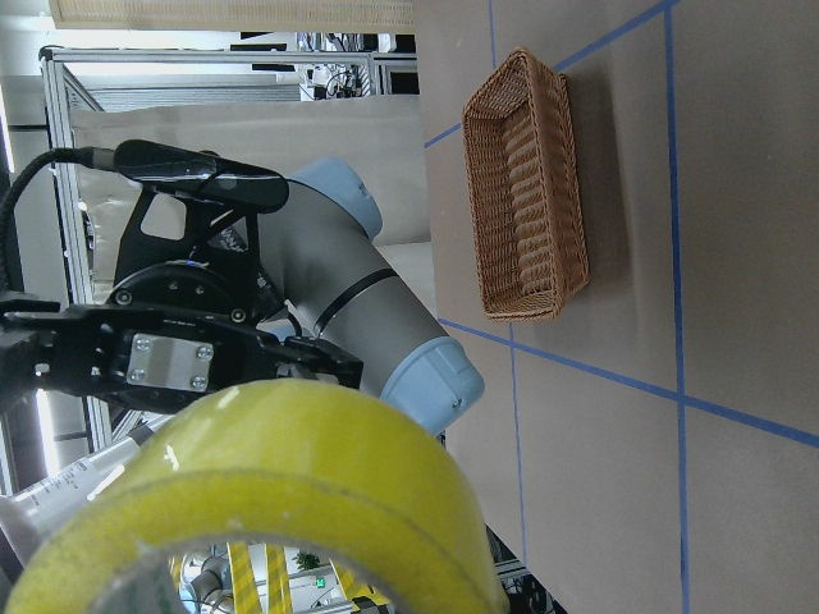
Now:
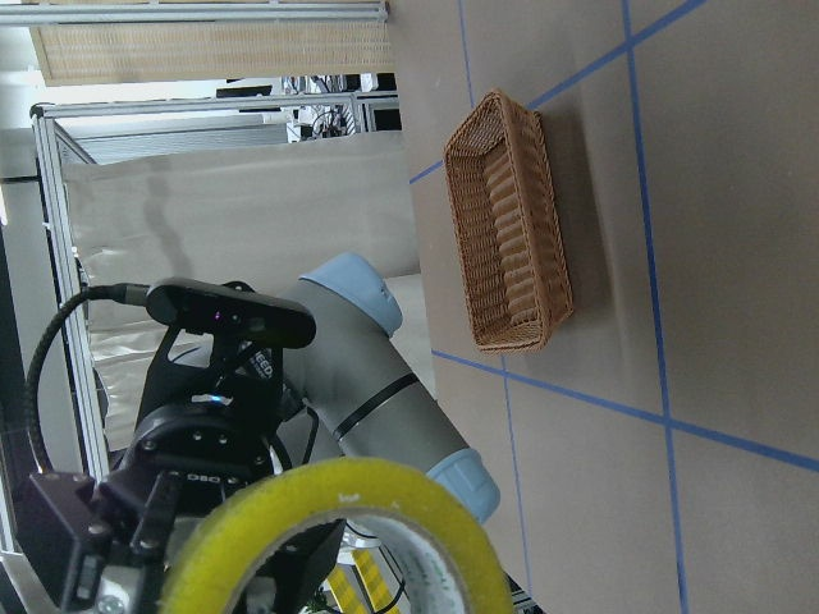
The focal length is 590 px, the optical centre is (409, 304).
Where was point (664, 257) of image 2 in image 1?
[690, 229]
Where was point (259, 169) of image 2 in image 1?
[270, 127]
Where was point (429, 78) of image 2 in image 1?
[451, 37]
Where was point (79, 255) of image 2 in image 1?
[86, 206]
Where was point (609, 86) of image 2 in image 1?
[644, 46]
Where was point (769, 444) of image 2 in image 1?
[787, 424]
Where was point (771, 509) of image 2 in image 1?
[783, 491]
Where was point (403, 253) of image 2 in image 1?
[413, 221]
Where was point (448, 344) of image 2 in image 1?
[455, 312]
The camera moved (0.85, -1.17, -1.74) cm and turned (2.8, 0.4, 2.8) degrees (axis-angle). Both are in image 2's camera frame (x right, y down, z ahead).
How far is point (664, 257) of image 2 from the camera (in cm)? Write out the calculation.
Match in image 1: (690, 229)
Lens distortion: small
With the camera's turn undone = (690, 229) rotated by (-2.8, -0.4, -2.8) degrees = (680, 245)
Disparity in x = 680 - 664 = 16 px
Pixels from centre = 680 - 409 = 271 px
Depth = (focal length * move right - pixels from centre * move ahead) / disparity = (590 * 0.85 - 271 * (-1.74)) / 16 = (501.5 - (-471.54)) / 16 = 973.04 / 16 = 60.8 cm
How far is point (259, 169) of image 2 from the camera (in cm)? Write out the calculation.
Match in image 1: (270, 127)
Lens distortion: small
With the camera's turn undone = (270, 127) rotated by (-2.8, -0.4, -2.8) degrees = (260, 165)
Disparity in y = 165 - 169 = -4 px, too small to triangulate
Estimated depth ≈ 189.1 cm
